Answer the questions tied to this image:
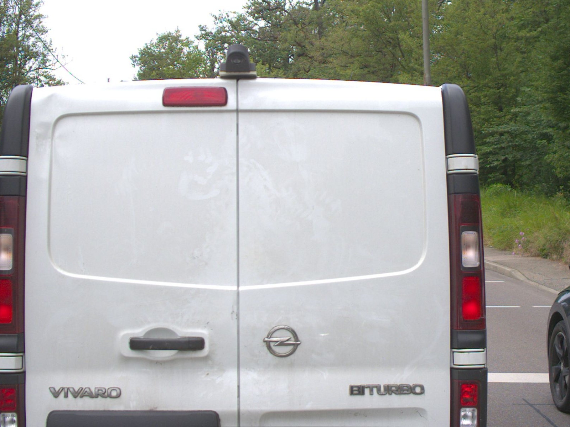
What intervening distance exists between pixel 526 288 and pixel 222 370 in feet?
49.8

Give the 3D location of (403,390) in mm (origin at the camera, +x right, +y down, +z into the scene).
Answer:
(416, 620, 4291)

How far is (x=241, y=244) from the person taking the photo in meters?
4.32

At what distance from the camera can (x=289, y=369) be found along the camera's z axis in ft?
14.0

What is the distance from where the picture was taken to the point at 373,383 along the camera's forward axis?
431cm

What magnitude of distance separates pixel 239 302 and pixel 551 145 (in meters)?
34.5

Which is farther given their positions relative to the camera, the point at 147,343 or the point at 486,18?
the point at 486,18

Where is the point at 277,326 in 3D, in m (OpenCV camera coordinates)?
(-0.03, 0.39, 4.27)

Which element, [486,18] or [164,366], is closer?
[164,366]

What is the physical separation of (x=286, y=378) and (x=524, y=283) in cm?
1586

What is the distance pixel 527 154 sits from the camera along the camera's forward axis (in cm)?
3944

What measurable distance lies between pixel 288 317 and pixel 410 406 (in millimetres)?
535

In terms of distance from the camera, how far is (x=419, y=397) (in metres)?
4.31

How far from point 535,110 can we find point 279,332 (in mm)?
35313

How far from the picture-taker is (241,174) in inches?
171

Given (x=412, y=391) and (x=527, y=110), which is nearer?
(x=412, y=391)

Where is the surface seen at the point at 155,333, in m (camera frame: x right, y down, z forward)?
(-0.45, 0.42, 4.23)

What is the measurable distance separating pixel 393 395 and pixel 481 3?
38.5 meters

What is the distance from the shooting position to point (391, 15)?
64143mm

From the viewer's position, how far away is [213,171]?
14.1ft

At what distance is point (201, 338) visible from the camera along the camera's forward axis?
4.25 meters
